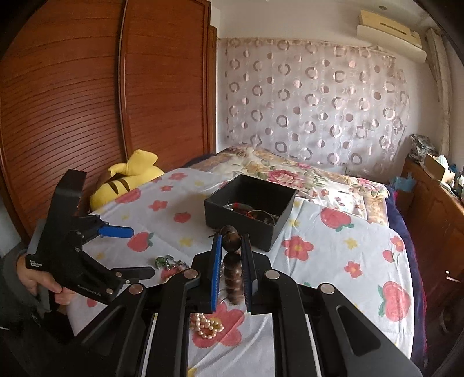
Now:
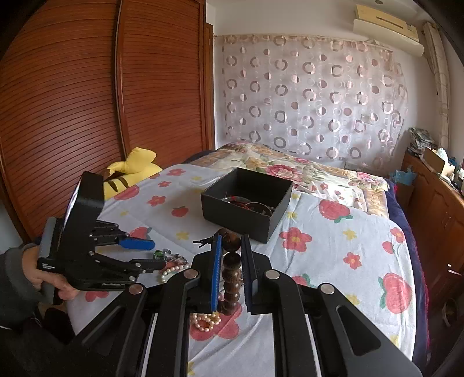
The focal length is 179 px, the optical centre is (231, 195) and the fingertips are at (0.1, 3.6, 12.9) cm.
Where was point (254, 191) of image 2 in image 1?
[256, 198]
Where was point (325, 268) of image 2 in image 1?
[326, 277]
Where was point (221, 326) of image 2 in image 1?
[224, 333]
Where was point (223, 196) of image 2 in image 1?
[226, 203]
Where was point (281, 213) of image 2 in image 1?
[283, 221]
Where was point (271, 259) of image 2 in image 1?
[272, 263]
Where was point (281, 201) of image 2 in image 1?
[284, 210]
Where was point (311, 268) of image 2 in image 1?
[312, 276]
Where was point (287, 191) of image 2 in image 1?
[290, 200]
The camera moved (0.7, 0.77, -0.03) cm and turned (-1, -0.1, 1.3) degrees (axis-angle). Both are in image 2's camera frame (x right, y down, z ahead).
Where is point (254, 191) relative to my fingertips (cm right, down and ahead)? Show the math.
Match in image 1: (256, 198)
Lens distortion: small
Without the rotation = (256, 198) rotated by (1, 0.1, -1.3) degrees = (256, 194)
Disparity in y = 194 - 191 = 3 px, too small to triangulate
Depth by eye ≈ 37.8 cm
Right of the camera = (x - centre x) · depth / focal length = (254 - 231) · 37.8 / 179 = 4.9 cm
Down from the camera = (y - centre y) · depth / focal length = (191 - 195) · 37.8 / 179 = -0.8 cm
From the fingertips = (right, down, depth) - fingertips = (4.9, -0.8, 37.8) - (0.1, 3.6, 12.9) = (4.8, -4.4, 24.9) cm
Would the fingertips close on that exact spot? no
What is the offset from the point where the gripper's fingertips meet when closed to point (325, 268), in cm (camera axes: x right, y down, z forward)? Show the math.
Match in image 1: (326, 277)
Lens distortion: too large to triangulate
Depth by eye ≈ 22.2 cm
Right of the camera ≈ 13.9 cm
Down from the camera ≈ 10.8 cm
From the fingertips = (right, down, depth) - fingertips = (13.9, 10.8, 22.2) - (0.1, 3.6, 12.9) = (13.8, 7.2, 9.3) cm
Would the fingertips close on that exact spot? no
